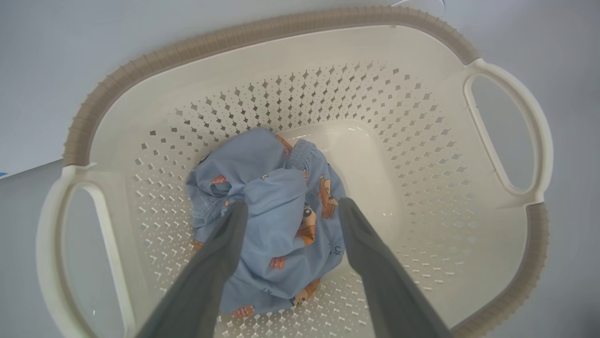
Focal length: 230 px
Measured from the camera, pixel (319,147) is 297 mm away.
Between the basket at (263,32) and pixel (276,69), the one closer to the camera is the basket at (263,32).
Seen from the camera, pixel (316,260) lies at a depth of 214 mm.
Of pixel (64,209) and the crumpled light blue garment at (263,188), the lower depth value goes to pixel (64,209).
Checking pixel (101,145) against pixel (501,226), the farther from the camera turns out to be pixel (501,226).
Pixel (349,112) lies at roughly 276 mm from the camera.
